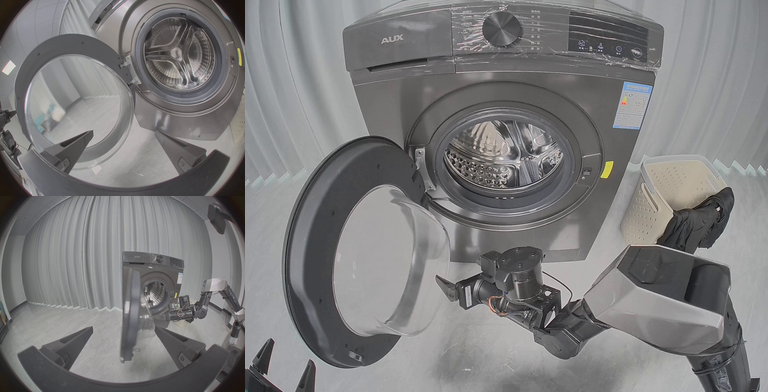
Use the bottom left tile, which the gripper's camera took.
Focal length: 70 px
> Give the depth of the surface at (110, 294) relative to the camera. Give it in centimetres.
112.0 centimetres from the camera.
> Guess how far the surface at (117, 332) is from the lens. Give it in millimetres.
It's about 729 millimetres away.
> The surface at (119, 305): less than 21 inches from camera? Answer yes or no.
no
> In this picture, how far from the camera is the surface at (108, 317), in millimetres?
Depth: 988 millimetres.
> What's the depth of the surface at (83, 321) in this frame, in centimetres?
Estimated at 87.6 centimetres.
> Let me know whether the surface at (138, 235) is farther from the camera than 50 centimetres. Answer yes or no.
yes
